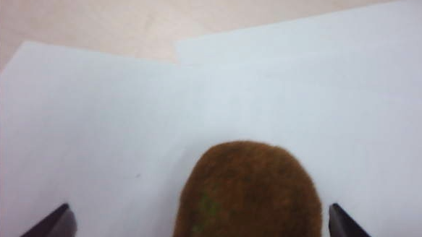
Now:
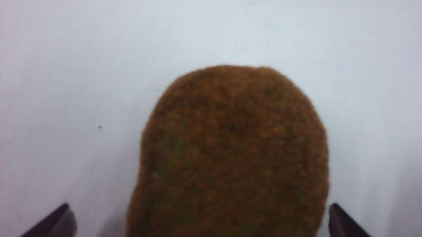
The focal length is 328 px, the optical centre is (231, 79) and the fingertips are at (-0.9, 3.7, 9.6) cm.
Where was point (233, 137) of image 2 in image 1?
[254, 205]
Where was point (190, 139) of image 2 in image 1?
[223, 204]
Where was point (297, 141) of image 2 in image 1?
[300, 213]
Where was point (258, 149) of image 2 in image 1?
[271, 217]
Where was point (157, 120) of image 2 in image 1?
[196, 184]
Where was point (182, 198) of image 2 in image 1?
out of view
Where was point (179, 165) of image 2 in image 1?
[213, 224]
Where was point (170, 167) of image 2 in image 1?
[207, 224]
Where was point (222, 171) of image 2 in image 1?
[245, 232]
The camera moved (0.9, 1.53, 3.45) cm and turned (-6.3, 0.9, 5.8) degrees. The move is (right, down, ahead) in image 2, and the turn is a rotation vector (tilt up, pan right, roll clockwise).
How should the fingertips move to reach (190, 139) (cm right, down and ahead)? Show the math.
Match in image 1: (223, 204)
Lens distortion: small
Corrected for the turn = (223, 204) rotated by (6.3, -0.9, -5.8) degrees = (229, 165)
Shift in x = 229 − 190 = 39 px
Pixels from centre = 229 − 231 = -2 px
Depth = (focal length × move right − pixels from centre × move ahead) / shift = (328 × 0.9 − (-2) × 3.45) / 39 = (295.2 − (-6.9)) / 39 = 302.1 / 39 = 7.7 cm
Right of the camera = (x − centre x) × depth / focal length = (190 − 231) × 7.7 / 328 = -1.0 cm
Down from the camera = (y − centre y) × depth / focal length = (139 − 79) × 7.7 / 328 = 1.4 cm
From the fingertips = (right, down, depth) − fingertips = (-1.0, 1.4, 7.7) − (-0.9, 3.7, 9.6) = (-0.1, -2.3, -1.9) cm
Between the fingers? no
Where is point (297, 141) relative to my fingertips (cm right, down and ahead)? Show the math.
Match in image 1: (300, 213)
Lens distortion: small
Corrected for the turn = (300, 213) rotated by (6.3, -0.9, -5.8) degrees = (303, 165)
Shift in y = 165 − 141 = 24 px
Pixels from centre = 165 − 79 = 86 px
Depth = (focal length × move down − pixels from centre × move ahead) / shift = (328 × 1.53 − 86 × 3.45) / 24 = (501.84 − 296.7) / 24 = 205.14 / 24 = 8.5 cm
Right of the camera = (x − centre x) × depth / focal length = (297 − 231) × 8.5 / 328 = 1.7 cm
Down from the camera = (y − centre y) × depth / focal length = (141 − 79) × 8.5 / 328 = 1.6 cm
From the fingertips = (right, down, depth) − fingertips = (1.7, 1.6, 8.5) − (-0.9, 3.7, 9.6) = (2.6, -2.1, -1.1) cm
Between the fingers? no
